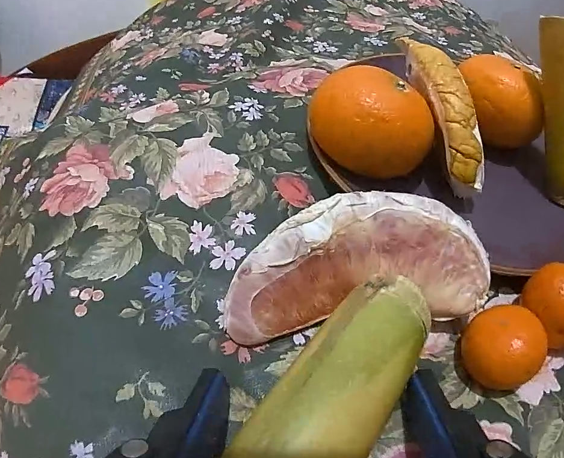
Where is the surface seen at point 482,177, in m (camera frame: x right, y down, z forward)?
(0.098, -0.029, 0.163)

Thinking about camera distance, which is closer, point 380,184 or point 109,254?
point 109,254

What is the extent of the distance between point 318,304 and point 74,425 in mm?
100

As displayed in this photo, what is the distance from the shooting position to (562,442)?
9.1 cm

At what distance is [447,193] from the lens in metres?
0.183

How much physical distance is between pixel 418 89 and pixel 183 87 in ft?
0.566

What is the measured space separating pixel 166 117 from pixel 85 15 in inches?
53.34

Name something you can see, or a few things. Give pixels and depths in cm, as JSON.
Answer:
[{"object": "dark plate", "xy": [528, 233], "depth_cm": 16.4}, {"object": "peeled pomelo segment", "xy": [360, 272], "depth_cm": 12.9}]

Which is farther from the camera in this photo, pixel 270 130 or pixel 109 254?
pixel 270 130

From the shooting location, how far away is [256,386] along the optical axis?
0.119 m

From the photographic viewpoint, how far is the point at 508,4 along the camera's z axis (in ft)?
4.197

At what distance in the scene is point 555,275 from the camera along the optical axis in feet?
0.383

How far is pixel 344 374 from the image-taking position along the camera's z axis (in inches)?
3.61

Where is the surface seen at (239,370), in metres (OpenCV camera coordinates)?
(-0.016, 0.049, 0.123)

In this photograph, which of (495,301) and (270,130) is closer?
(495,301)

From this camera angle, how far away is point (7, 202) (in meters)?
0.188

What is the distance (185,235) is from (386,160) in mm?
96

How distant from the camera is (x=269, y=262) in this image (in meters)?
0.129
